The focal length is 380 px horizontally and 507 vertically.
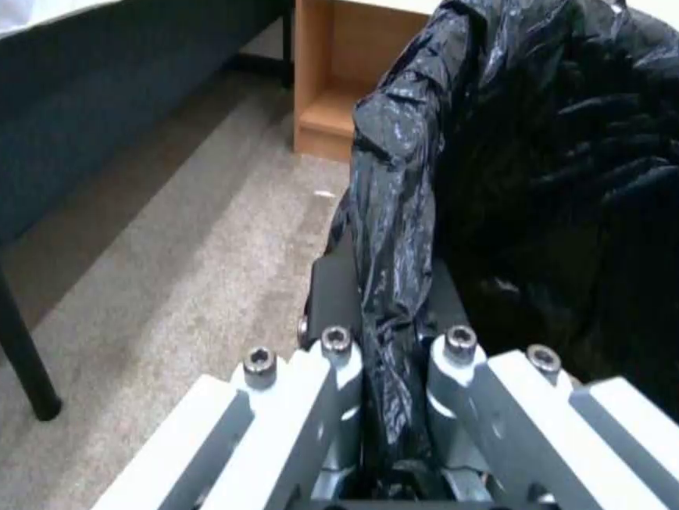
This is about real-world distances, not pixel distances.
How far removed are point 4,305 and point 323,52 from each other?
2.740ft

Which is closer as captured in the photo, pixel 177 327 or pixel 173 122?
pixel 177 327

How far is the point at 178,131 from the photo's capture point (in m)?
0.983

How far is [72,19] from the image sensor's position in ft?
1.265

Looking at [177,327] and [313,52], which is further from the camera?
[313,52]

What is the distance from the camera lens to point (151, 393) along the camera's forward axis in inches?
19.62

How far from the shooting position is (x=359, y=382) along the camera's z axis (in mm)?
93

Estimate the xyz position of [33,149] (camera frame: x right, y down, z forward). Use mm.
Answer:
(-305, -79, 374)

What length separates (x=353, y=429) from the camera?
0.310 feet

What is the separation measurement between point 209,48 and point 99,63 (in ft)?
0.908

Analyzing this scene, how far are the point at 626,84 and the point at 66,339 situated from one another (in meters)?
0.656

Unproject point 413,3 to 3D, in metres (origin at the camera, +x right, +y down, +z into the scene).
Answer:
(0.144, -0.366, 0.732)

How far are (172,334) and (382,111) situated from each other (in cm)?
52.5

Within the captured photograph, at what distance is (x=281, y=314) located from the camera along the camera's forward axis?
0.605 meters

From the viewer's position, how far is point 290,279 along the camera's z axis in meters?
0.660

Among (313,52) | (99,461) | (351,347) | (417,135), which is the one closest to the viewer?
(351,347)

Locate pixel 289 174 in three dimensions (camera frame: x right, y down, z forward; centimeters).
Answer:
(-11.6, -14.0, 88.3)

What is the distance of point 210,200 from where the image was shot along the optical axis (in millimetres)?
795

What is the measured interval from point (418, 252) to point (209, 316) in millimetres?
539

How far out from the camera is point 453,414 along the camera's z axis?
0.090m

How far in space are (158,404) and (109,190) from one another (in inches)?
18.02

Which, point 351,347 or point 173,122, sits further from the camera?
point 173,122

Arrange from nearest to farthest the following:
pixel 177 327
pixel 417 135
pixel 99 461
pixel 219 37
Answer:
pixel 417 135 < pixel 99 461 < pixel 177 327 < pixel 219 37
